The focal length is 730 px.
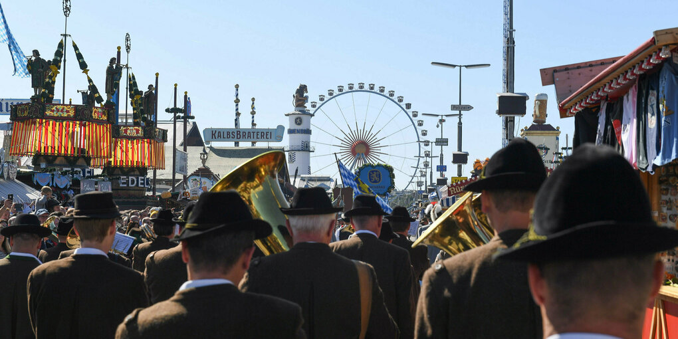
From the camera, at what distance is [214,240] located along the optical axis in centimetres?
282

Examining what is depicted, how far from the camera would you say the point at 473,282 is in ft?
10.1

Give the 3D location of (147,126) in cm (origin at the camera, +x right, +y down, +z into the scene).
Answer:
(-1226, -274, 4662)

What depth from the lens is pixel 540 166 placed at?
10.6ft

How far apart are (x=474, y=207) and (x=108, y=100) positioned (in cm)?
3980

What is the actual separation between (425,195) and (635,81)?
174 ft

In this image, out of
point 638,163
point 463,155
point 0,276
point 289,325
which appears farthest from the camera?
point 463,155

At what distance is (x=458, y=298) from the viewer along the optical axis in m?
3.07

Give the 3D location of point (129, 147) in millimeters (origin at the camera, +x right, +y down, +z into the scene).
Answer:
(-13289, -1373, 46344)

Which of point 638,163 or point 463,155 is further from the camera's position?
point 463,155

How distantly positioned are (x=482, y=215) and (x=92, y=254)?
2.32m

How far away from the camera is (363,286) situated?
407cm

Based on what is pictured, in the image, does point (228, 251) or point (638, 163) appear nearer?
point (228, 251)

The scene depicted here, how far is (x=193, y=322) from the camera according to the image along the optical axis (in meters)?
2.71

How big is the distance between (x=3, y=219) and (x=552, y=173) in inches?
375

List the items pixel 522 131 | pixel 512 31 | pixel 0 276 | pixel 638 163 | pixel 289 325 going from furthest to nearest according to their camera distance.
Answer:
pixel 522 131, pixel 512 31, pixel 638 163, pixel 0 276, pixel 289 325

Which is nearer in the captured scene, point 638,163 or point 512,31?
point 638,163

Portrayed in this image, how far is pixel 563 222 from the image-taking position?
1649 mm

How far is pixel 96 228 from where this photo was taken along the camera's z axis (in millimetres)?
4496

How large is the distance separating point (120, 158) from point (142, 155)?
54.0 inches

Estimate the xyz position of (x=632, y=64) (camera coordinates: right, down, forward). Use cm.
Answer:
(306, -109, 759)

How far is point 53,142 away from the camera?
1494 inches

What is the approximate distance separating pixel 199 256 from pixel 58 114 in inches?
1491
